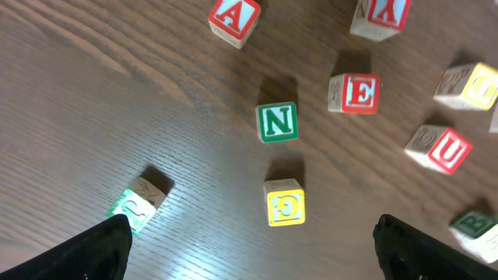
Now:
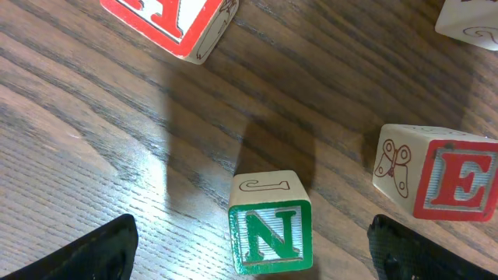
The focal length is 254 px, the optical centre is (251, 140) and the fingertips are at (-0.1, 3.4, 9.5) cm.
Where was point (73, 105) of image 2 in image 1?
[175, 70]
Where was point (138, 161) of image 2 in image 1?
[207, 100]
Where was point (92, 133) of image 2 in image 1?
[184, 85]
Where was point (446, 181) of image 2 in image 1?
[354, 92]
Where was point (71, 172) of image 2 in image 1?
[170, 107]
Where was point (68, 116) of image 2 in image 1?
[172, 76]
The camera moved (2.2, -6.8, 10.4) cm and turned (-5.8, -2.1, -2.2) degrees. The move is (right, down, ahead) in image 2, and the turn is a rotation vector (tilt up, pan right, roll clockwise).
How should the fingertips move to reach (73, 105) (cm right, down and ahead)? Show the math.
Match in image 1: (175, 70)
Lens distortion: small
With the camera's turn undone = (175, 70) rotated by (5.8, 2.1, 2.2) degrees = (186, 40)
Parallax in x = 186 − 73 = 113 px
Pixels from centre = 186 − 251 = -65 px
Depth = (focal length × move right − pixels from centre × move ahead) / parallax = (254 × 2.2 − (-65) × 10.4) / 113 = (558.8 − (-676)) / 113 = 1234.8 / 113 = 10.9 cm
Right of the camera = (x − centre x) × depth / focal length = (73 − 251) × 10.9 / 254 = -7.6 cm
Down from the camera = (y − centre y) × depth / focal length = (105 − 140) × 10.9 / 254 = -1.5 cm
From the fingertips = (right, down, depth) − fingertips = (-7.6, -1.5, 10.9) − (-0.1, 3.4, 9.5) = (-7.5, -4.9, 1.4) cm
Between the fingers? no
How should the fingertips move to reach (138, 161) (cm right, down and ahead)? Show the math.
Match in image 1: (207, 100)
Lens distortion: small
With the camera's turn undone = (207, 100) rotated by (5.8, 2.1, 2.2) degrees = (218, 72)
Parallax in y = 72 − 161 = -89 px
Pixels from centre = 72 − 140 = -68 px
Depth = (focal length × move down − pixels from centre × move ahead) / parallax = (254 × (-6.8) − (-68) × 10.4) / (-89) = (-1727.2 − (-707.2)) / (-89) = -1020 / (-89) = 11.5 cm
Right of the camera = (x − centre x) × depth / focal length = (138 − 251) × 11.5 / 254 = -5.1 cm
Down from the camera = (y − centre y) × depth / focal length = (161 − 140) × 11.5 / 254 = 1.0 cm
From the fingertips = (right, down, depth) − fingertips = (-5.1, 1.0, 11.5) − (-0.1, 3.4, 9.5) = (-5.0, -2.4, 2.0) cm
Between the fingers? no
